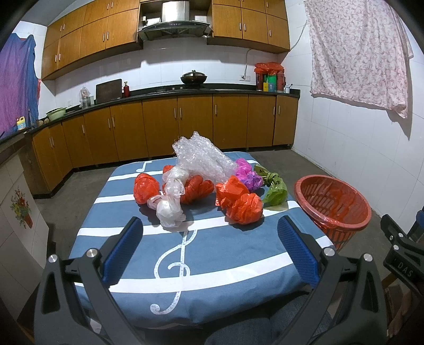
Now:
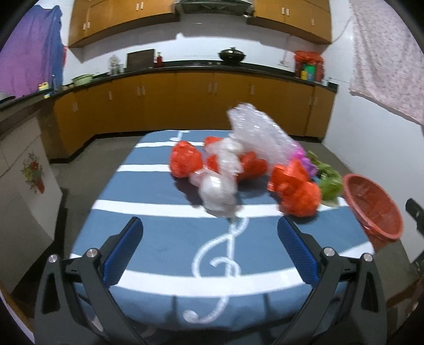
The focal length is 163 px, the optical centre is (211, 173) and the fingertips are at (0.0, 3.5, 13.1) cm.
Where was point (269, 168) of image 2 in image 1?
[215, 186]
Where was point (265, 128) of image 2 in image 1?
[207, 154]
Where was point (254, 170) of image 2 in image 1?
[202, 190]
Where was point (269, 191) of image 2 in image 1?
[216, 206]
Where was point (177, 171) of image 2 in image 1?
[139, 199]
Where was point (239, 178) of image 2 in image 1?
[188, 199]
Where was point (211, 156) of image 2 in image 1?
[164, 184]
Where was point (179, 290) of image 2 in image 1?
[145, 289]
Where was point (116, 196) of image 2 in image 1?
[95, 224]
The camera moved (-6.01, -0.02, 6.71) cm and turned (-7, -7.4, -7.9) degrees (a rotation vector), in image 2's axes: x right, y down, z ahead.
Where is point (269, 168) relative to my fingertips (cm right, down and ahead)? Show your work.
Match in image 1: (215, 186)
Lens distortion: too large to triangulate
Estimated depth ≈ 32.0 cm
Right of the camera ≈ 11.9 cm
Down from the camera ≈ -1.1 cm
From the fingertips = (right, down, depth) − fingertips = (11.9, -1.1, 32.0) − (0.0, 3.5, 13.1) = (11.9, -4.6, 18.9) cm
Is that point where the fingertips would close? no
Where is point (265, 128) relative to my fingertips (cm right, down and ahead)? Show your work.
Match in image 1: (207, 154)
Lens distortion: too large to triangulate
Estimated depth ≈ 31.7 cm
Right of the camera ≈ 11.2 cm
Down from the camera ≈ -9.4 cm
From the fingertips = (right, down, depth) − fingertips = (11.2, -9.4, 31.7) − (0.0, 3.5, 13.1) = (11.2, -12.9, 18.6) cm
Is that point where the fingertips would close? no
